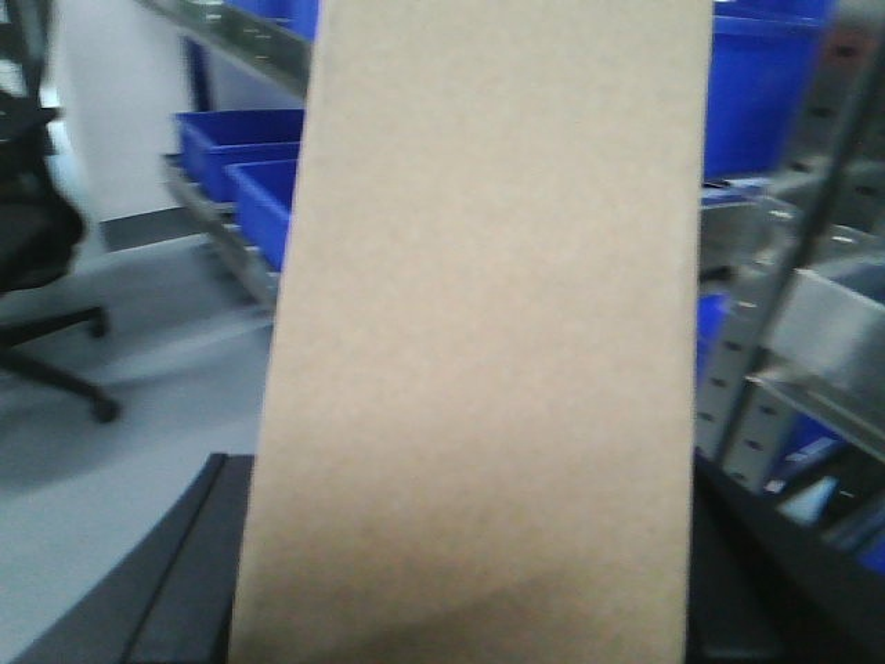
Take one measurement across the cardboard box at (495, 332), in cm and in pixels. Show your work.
Real span ≈ 4.9 cm
Endpoints: (276, 323), (693, 341)
Span in pixels = sqrt((693 - 276)^2 + (341 - 323)^2) = 417 px
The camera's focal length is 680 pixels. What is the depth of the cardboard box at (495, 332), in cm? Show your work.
Distance = focal length * real span / span in pixels = 680 * 4.9 / 417 = 8.0 cm
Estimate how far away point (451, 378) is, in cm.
7.9
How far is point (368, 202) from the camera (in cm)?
8.2
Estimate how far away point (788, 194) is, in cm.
58.3
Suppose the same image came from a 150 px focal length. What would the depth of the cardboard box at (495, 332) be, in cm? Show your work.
Distance = focal length * real span / span in pixels = 150 * 4.9 / 417 = 1.8 cm
